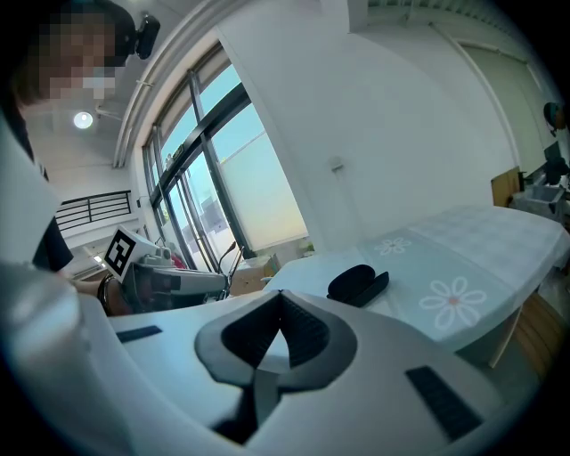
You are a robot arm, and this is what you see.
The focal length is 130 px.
which is deeper pixel (189, 126) or pixel (289, 149)

Pixel (189, 126)

which is deeper pixel (240, 183) or pixel (167, 210)

Pixel (167, 210)

which is deeper pixel (309, 132) or pixel (256, 285)

Pixel (256, 285)

In the actual world, pixel (167, 210) is how far from pixel (256, 285)?

2445 millimeters

Please estimate how far pixel (309, 132) lies from pixel (394, 185).

697 millimeters

does the camera sit more than 1100 millimeters from pixel (394, 185)
Write 1 for yes and 0 for no.

0

